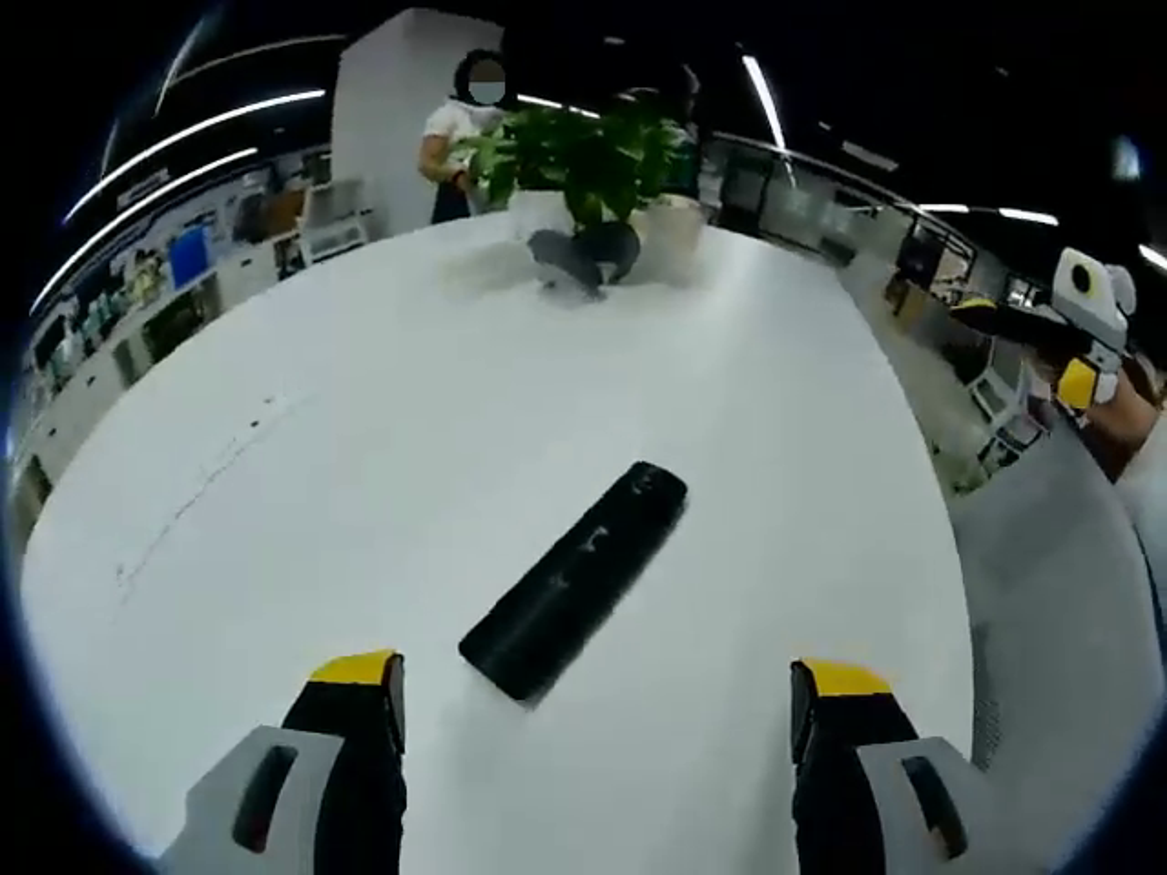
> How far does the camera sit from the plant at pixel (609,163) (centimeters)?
39.9 cm.
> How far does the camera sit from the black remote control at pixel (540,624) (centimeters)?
15.5 cm.
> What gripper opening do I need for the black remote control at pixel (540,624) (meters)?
0.040 m.
